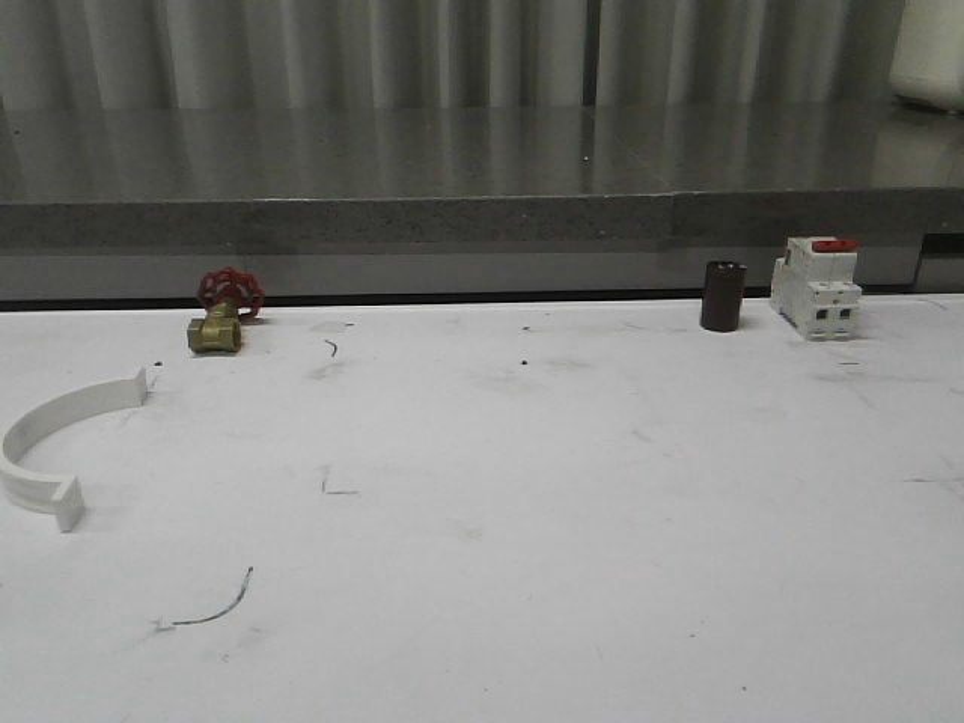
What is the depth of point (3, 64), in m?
1.206
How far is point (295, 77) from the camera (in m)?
1.200
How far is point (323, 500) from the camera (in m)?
0.398
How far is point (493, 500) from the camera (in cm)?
39.7
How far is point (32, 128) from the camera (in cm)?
122.9
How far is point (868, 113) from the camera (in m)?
1.272
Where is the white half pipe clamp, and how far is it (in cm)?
(64, 499), 37.1 cm
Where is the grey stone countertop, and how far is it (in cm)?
(76, 179), 128.9 cm
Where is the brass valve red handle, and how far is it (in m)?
(226, 291), 0.600 m
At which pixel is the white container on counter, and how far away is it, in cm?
(928, 57), 101.2 cm
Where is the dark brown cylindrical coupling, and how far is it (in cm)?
(722, 297), 57.7 cm
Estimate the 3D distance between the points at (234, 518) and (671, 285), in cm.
43.6
